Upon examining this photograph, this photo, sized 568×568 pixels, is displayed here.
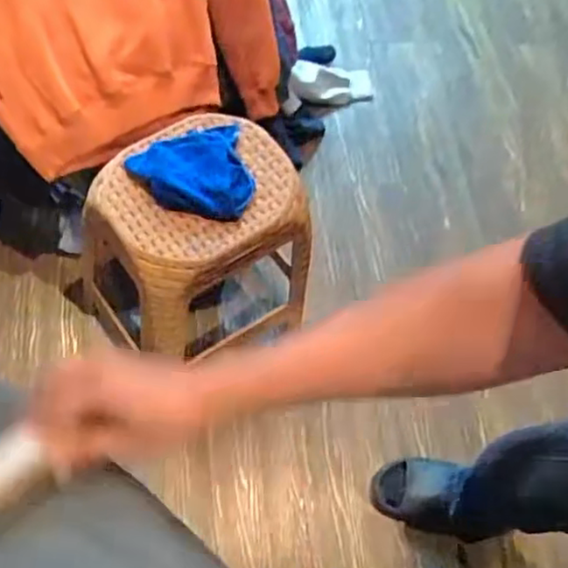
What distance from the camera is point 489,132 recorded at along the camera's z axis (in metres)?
1.816

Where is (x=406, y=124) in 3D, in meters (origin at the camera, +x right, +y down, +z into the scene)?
(0.312, -0.411, 1.780)

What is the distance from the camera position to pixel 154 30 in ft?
3.678

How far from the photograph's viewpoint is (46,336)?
1.402 metres

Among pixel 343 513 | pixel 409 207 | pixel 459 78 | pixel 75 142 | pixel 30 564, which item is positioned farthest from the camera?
pixel 459 78

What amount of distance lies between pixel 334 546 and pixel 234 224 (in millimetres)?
668

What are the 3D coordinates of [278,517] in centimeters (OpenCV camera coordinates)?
(-1.1, 45.9, 126.5)

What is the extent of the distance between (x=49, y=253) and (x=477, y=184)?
1065mm

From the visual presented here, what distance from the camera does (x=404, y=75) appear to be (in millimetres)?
1849

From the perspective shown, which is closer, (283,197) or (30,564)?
(30,564)

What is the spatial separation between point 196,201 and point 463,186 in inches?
36.42

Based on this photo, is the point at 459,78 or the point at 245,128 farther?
the point at 459,78

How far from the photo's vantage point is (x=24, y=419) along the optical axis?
18.26 inches

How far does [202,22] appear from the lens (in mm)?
1198

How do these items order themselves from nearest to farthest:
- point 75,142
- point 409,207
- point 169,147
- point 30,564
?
point 30,564, point 169,147, point 75,142, point 409,207

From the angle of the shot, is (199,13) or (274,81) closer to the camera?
(199,13)

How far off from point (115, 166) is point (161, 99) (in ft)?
0.589

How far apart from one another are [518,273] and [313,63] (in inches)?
54.35

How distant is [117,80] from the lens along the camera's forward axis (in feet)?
3.633

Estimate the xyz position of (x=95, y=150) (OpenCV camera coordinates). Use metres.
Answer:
(-0.338, -0.240, 1.161)

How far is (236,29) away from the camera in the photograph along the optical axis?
4.253 feet

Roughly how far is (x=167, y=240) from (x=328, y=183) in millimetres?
698

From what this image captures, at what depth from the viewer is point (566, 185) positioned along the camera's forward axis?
5.940 feet
